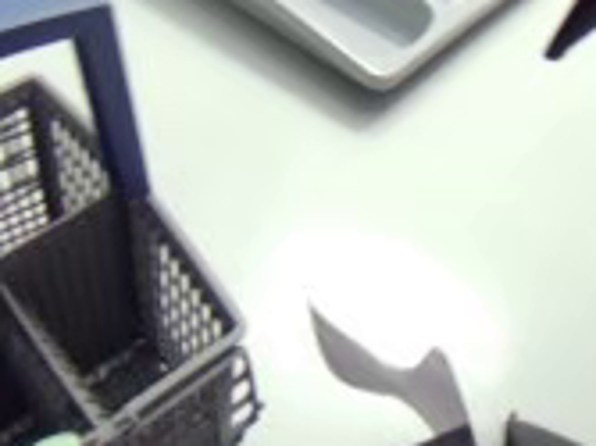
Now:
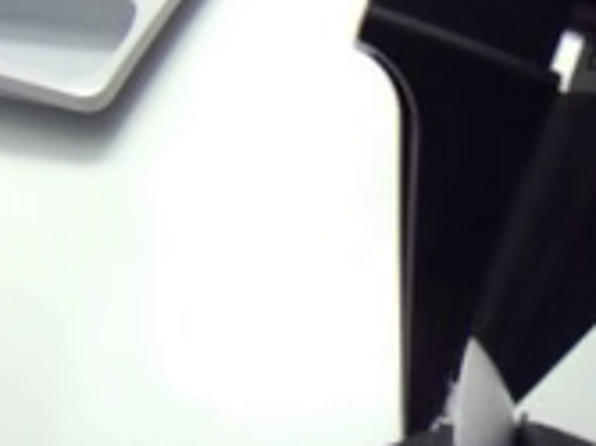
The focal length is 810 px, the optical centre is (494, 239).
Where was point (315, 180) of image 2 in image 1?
[538, 228]
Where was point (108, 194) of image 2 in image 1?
[366, 169]
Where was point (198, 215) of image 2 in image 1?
[434, 216]
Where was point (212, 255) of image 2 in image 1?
[437, 254]
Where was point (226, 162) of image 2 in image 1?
[469, 182]
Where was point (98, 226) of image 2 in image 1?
[345, 188]
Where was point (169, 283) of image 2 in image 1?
[395, 262]
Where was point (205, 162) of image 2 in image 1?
[451, 174]
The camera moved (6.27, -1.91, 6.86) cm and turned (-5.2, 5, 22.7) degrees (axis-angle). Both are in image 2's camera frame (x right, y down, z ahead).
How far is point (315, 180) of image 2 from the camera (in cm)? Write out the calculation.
Match in image 1: (538, 228)
Lens distortion: small
Without the rotation = (538, 228) rotated by (5.2, -5, -22.7) degrees = (447, 154)
Shift in x = 447 - 315 = 132 px
Pixels from centre = 447 - 494 = -47 px
Depth = (focal length · move right - pixels from centre · move ahead) / shift = (810 · 6.27 - (-47) · 6.86) / 132 = (5078.7 - (-322.42)) / 132 = 5401.12 / 132 = 40.9 cm
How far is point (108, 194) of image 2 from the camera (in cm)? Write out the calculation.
Match in image 1: (366, 169)
Lens distortion: too large to triangulate
Depth by eye ≈ 37.9 cm
